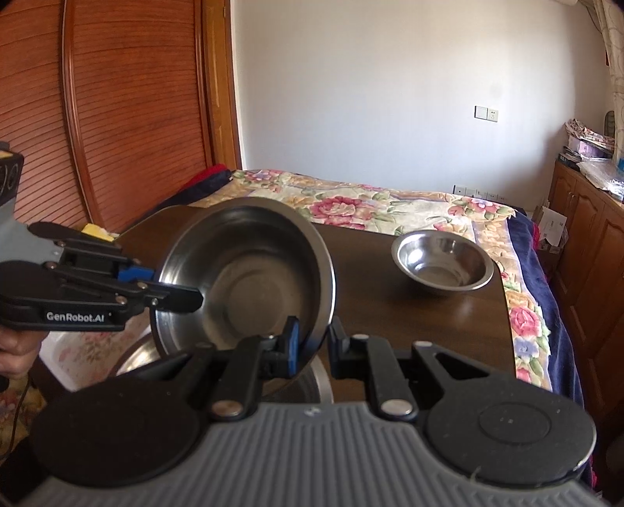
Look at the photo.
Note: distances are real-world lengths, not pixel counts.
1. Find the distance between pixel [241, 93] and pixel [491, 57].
Looks like 1.91 m.
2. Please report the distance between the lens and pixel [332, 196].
That's 1.27 m.
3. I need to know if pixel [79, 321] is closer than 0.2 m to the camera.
Yep
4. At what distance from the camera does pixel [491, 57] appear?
1.23 m, roughly.
